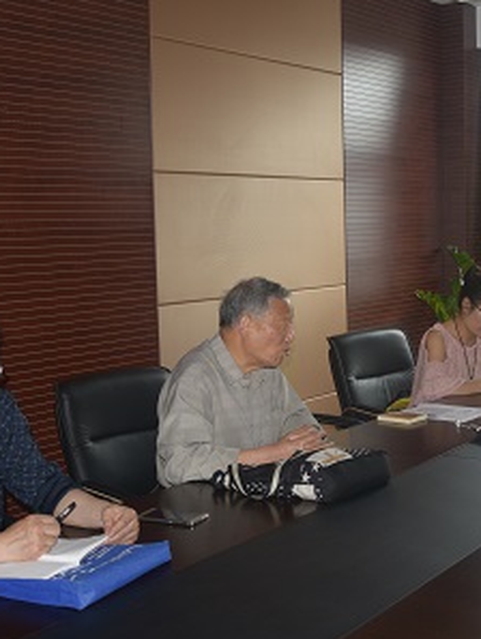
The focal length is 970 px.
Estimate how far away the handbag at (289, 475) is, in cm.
244.2
